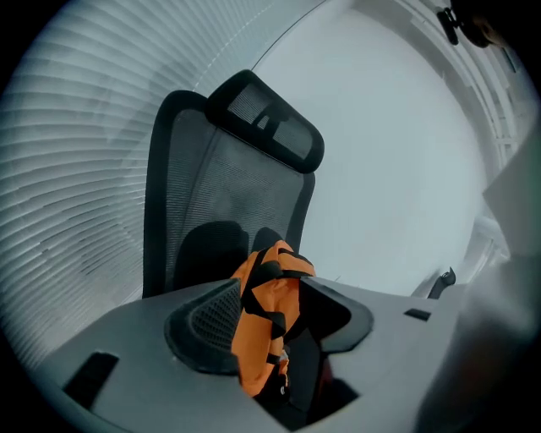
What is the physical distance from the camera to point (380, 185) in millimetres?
576

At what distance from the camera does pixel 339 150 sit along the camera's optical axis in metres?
0.591

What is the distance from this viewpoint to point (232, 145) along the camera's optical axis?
28.1 cm

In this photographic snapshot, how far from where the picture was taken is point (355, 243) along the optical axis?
0.670 meters

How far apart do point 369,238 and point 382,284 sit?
0.520m

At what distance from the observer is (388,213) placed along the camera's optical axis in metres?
0.589

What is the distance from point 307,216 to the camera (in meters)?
0.620

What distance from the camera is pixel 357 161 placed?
591mm

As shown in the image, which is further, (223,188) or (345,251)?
(345,251)

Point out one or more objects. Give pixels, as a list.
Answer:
- white wall (396, 152)
- orange black-strapped fabric bag (261, 325)

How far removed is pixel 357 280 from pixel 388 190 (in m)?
0.625

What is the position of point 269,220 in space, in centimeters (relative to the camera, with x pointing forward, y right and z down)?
(36.8, -0.6, 1.5)

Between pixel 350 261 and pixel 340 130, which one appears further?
pixel 350 261

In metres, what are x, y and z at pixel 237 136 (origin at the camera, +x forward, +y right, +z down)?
(0.282, -0.083, -0.196)

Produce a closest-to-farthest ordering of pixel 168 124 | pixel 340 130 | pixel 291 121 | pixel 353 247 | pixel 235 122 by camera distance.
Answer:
pixel 168 124 < pixel 235 122 < pixel 291 121 < pixel 340 130 < pixel 353 247

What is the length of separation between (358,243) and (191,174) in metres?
0.851

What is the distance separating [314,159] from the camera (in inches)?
15.13

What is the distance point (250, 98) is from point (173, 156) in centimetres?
21.8
